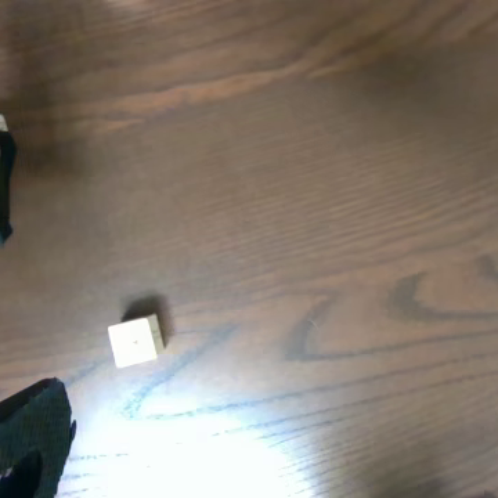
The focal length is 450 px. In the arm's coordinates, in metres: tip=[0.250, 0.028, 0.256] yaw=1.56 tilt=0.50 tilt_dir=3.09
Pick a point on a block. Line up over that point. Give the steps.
Block: at (136, 336)
Spot straight below the gripper: (274, 314)
Error right in the image: about -0.101 m
Error up in the image: about -0.015 m
Image right, in the arm's axes = (cos(yaw), sin(yaw)) = (cos(1.56), sin(1.56)) = (0.011, 1.000)
Image up, in the arm's axes = (-sin(yaw), cos(yaw)) = (-1.000, 0.011)
Move = error right * image right + error up * image up = -0.101 * (0.011, 1.000) + (-0.015) * (-1.000, 0.011) = (0.014, -0.101) m
Target = tip + move = (0.250, 0.028) + (0.014, -0.101) = (0.264, -0.073) m
Length of the move = sqrt(0.014^2 + (-0.101)^2) = 0.102 m
Lined up before the move (within 0.02 m)? 0.102 >= 0.02, so no
